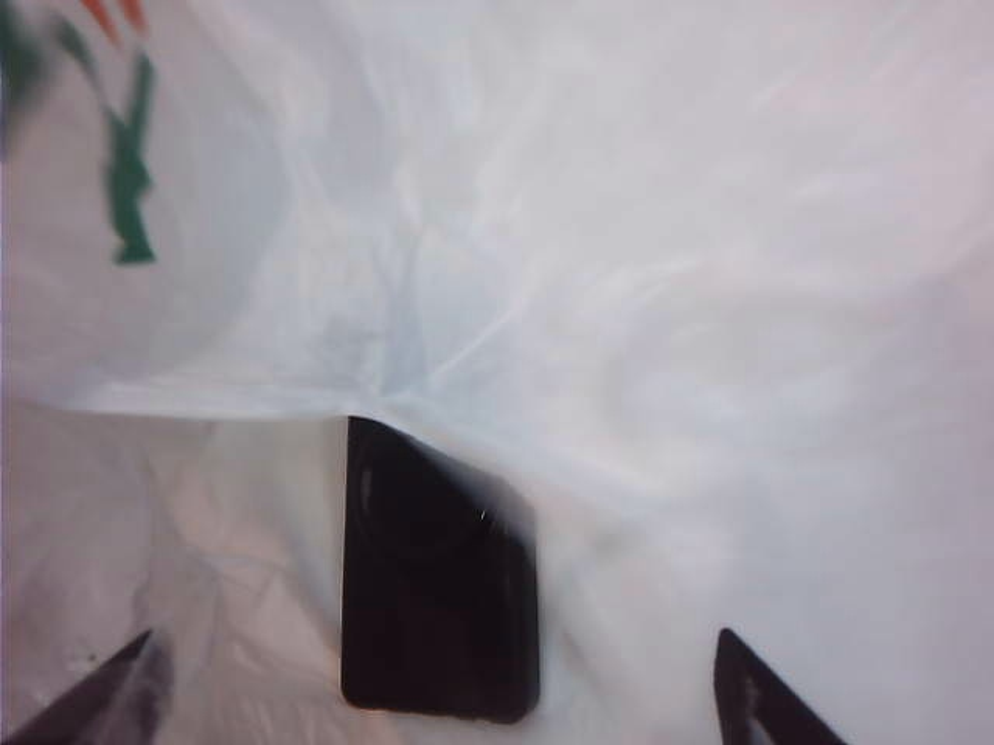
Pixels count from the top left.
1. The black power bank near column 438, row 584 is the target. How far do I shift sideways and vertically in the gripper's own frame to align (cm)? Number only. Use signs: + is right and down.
(-1.5, 10.0)
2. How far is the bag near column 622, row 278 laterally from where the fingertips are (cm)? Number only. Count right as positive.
4.4
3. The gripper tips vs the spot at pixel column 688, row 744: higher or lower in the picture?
higher
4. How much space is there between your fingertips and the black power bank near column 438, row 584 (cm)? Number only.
14.2
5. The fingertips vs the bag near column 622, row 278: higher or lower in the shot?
lower
